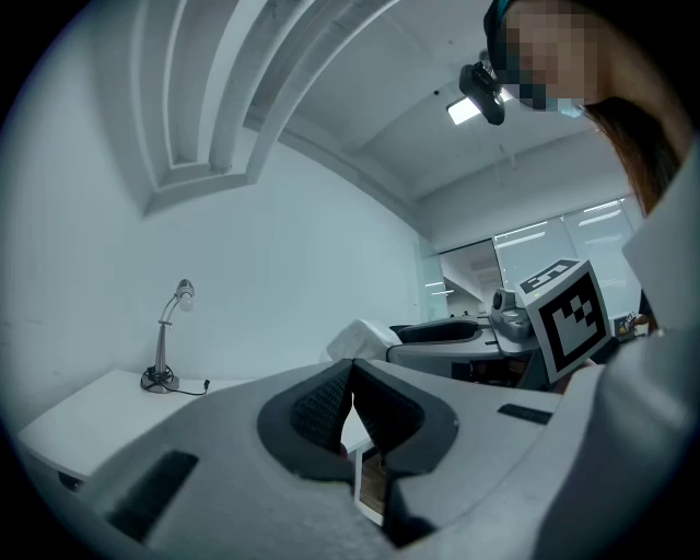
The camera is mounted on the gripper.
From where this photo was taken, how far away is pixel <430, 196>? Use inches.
103.7 in
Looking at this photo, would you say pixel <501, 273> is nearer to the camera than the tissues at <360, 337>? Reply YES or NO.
NO
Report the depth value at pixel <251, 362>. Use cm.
69.1 cm
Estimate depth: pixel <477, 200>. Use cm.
206.7 cm
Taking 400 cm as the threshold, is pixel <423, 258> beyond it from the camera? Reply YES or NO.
NO
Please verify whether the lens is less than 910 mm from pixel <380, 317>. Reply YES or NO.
NO
